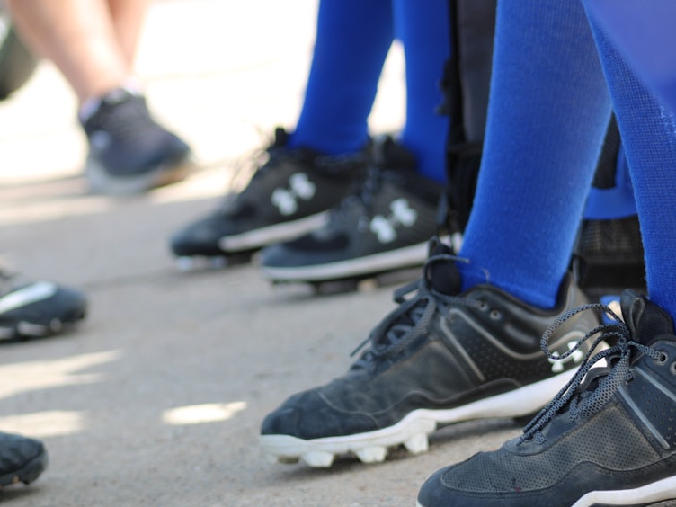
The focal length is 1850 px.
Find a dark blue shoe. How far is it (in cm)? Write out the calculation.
Location: (131, 147)
Endpoints: (92, 114), (173, 182)
Size in the image = sqrt((173 - 92)^2 + (182 - 114)^2) = 106 px
Actual size ≈ 16.4 cm
Depth = focal length * actual size / size in the image = 1850 * 16.4 / 106 = 286.2 cm
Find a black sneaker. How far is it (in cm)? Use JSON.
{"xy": [644, 439], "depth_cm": 116.3}
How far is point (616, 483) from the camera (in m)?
1.16
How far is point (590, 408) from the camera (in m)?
1.17
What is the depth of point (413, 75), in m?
1.95
